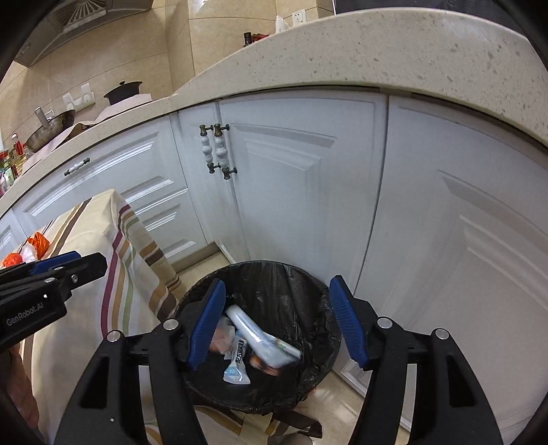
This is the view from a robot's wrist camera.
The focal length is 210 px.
depth of pixel (231, 371)
0.292 m
Camera-wise, pixel (102, 210) or pixel (387, 257), which is closer?
pixel (387, 257)
For pixel (177, 98) and pixel (209, 303), whose distance to the camera is larger?
pixel (177, 98)
What's the depth of pixel (381, 76) in this frame?
0.096 m
How much distance separates the camera from pixel (400, 180)?
0.155 m
